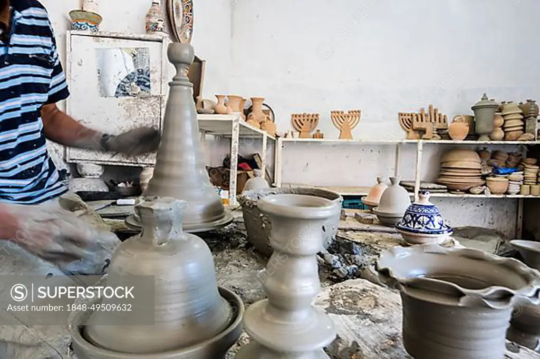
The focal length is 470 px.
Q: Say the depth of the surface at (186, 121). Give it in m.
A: about 1.072 meters
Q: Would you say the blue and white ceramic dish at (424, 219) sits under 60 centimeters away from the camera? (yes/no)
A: no
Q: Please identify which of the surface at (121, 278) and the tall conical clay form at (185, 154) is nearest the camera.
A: the surface at (121, 278)
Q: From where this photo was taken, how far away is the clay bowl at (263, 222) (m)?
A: about 1.082 meters
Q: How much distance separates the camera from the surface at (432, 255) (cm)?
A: about 79.8 centimeters
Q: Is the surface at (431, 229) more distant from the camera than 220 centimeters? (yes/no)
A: no
